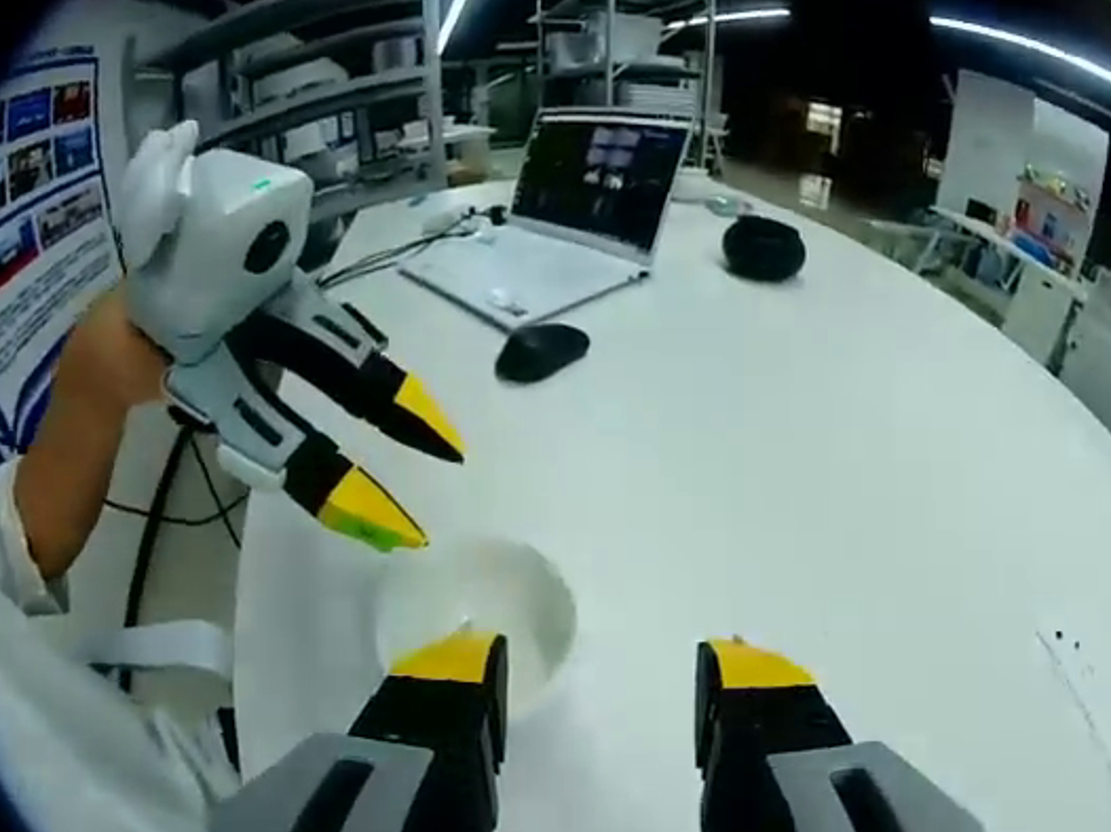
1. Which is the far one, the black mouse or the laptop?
the laptop
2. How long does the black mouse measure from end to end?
86 millimeters
